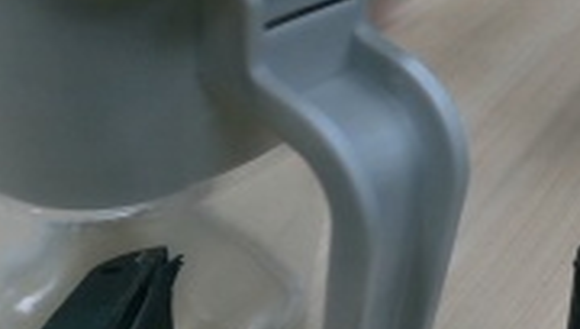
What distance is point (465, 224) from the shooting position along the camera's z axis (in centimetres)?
20.2

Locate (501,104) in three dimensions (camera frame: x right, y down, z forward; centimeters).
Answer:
(7.8, -2.1, 25.7)

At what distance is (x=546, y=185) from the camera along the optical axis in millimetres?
221

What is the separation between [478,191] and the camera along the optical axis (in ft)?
0.705

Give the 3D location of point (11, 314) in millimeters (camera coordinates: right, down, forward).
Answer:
(-63, 34, 157)

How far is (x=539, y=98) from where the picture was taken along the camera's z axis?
0.264m

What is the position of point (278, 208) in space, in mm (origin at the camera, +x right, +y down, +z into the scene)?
(-3, 13, 197)

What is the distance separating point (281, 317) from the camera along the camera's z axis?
16.5 cm

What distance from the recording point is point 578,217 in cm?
21.1

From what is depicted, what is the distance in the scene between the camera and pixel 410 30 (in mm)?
294

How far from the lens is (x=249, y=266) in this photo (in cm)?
17.7

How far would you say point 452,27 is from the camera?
0.301 meters
